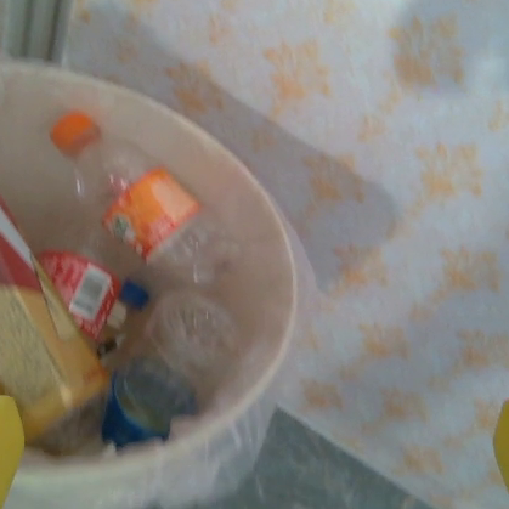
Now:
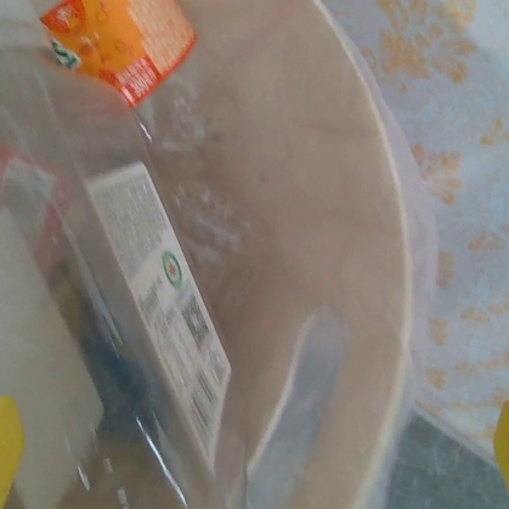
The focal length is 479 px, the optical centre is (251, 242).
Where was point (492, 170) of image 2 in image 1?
[400, 255]
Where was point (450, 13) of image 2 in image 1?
[342, 162]
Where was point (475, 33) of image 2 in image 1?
[359, 171]
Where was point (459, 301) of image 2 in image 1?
[419, 370]
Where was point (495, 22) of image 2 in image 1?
[367, 164]
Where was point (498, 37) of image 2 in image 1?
[372, 171]
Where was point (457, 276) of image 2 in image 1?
[409, 345]
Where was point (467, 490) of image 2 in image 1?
out of view
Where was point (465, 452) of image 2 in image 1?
out of view
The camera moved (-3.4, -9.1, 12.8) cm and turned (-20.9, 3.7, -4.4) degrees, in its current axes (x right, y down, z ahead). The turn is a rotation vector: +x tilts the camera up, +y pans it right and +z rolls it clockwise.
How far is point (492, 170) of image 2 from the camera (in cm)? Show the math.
In image 1: (400, 255)
Lens distortion: small
Corrected for the turn = (400, 255) rotated by (20.9, -3.7, 4.4) degrees = (379, 86)
Disparity in x = 379 − 492 = -113 px
Pixels from centre = 379 − 251 = 128 px
Depth = (focal length × move right − pixels from centre × move ahead) ÷ disparity = (479 × (-3.4) − 128 × 12.8) ÷ (-113) = (-1628.6 − 1638.4) ÷ (-113) = -3267 ÷ (-113) = 28.9 cm
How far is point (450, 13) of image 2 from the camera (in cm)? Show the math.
In image 1: (342, 162)
Lens distortion: small
Corrected for the turn = (342, 162) rotated by (20.9, -3.7, 4.4) degrees = (334, -29)
Disparity in x = 334 − 450 = -116 px
Pixels from centre = 334 − 251 = 83 px
Depth = (focal length × move right − pixels from centre × move ahead) ÷ disparity = (479 × (-3.4) − 83 × 12.8) ÷ (-116) = (-1628.6 − 1062.4) ÷ (-116) = -2691 ÷ (-116) = 23.2 cm
